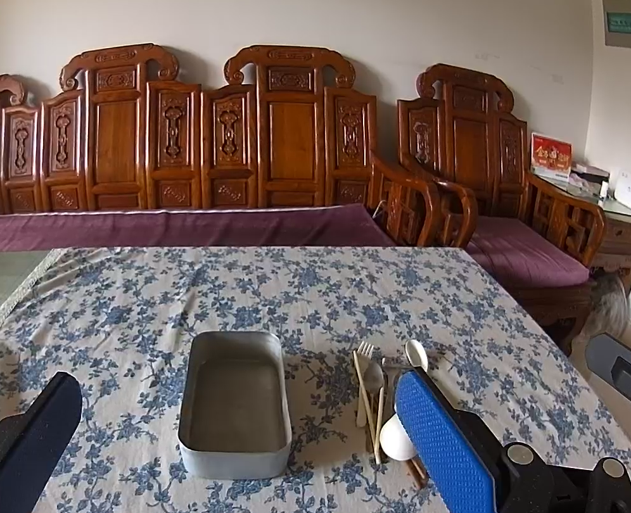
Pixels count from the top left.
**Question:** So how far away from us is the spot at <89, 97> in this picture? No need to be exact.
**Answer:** 4 feet

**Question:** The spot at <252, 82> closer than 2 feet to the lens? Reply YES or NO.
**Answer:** NO

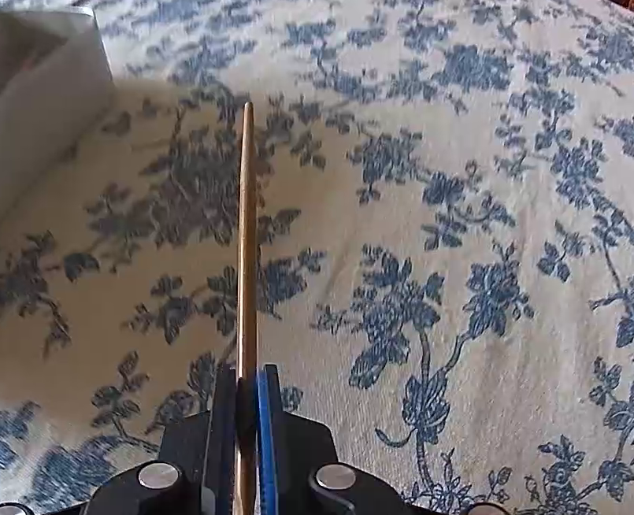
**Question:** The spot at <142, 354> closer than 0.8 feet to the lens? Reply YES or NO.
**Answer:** YES

